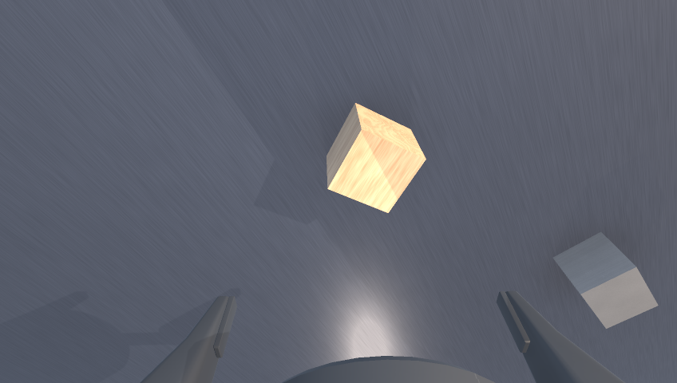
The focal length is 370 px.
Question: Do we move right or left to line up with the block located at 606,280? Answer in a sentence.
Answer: The block located at 606,280 is positioned to the gripper's right.

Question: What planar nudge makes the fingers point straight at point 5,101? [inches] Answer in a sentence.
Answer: The in-plane displacement between the gripper axis and point 5,101 amounts to 8.0in left and 2.0in up.

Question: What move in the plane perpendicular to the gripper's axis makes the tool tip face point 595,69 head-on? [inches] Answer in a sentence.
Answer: Centering the claw on point 595,69 means moving it 5.5in right and 2.6in up.

